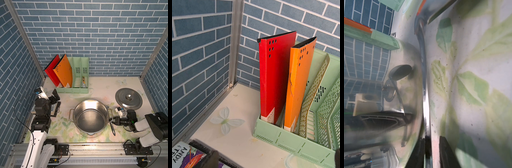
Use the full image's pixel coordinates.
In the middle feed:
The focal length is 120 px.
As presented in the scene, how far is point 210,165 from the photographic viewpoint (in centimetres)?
9.2

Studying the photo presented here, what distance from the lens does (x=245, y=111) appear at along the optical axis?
0.52 m

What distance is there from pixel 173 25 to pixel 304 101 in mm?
507

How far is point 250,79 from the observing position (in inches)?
26.00

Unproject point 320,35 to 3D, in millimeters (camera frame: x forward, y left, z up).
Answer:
(426, -246, 174)

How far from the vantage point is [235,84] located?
638 millimetres

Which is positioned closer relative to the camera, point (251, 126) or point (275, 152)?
point (275, 152)

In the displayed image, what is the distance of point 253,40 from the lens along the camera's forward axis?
55.2cm

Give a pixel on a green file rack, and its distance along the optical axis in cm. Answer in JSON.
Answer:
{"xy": [304, 145], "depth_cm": 35.7}

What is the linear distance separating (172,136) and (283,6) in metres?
0.55

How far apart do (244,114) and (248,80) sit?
8.31 inches

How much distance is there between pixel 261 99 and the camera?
35.2cm

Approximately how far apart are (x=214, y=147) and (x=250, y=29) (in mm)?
434

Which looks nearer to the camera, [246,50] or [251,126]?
[251,126]

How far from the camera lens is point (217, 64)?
0.53 m

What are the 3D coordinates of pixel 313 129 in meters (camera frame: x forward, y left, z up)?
(0.490, -0.253, -0.185)

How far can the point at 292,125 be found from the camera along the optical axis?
37.5cm

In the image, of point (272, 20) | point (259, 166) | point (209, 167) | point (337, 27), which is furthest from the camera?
point (272, 20)
